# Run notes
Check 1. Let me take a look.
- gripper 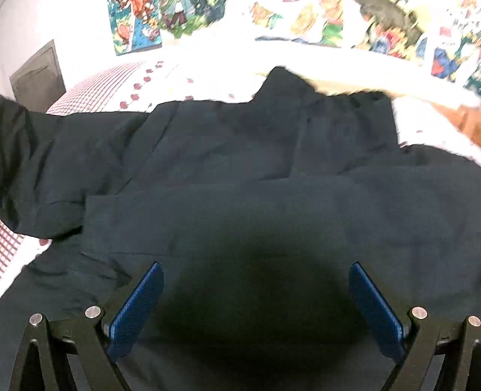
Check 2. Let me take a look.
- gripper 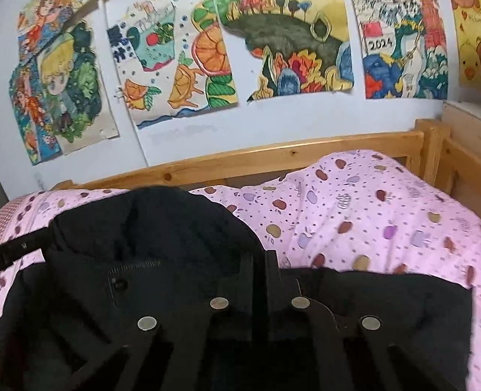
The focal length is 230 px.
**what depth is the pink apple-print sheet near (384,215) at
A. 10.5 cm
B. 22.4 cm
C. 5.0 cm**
B

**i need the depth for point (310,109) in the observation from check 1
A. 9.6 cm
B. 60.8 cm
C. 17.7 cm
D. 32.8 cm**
D

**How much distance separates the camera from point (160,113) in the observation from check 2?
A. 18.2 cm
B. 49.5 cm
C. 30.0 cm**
B

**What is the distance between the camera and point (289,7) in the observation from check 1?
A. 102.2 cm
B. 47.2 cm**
B

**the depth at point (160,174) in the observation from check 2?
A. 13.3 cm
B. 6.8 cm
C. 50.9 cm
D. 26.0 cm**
C

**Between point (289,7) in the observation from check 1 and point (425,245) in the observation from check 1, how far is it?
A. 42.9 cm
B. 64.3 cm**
B

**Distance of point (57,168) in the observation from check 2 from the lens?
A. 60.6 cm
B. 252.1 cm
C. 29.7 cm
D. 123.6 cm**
A

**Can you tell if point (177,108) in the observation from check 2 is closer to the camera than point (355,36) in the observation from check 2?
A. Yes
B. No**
B

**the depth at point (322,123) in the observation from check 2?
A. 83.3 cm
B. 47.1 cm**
B

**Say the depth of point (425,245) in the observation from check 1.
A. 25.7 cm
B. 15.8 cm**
B

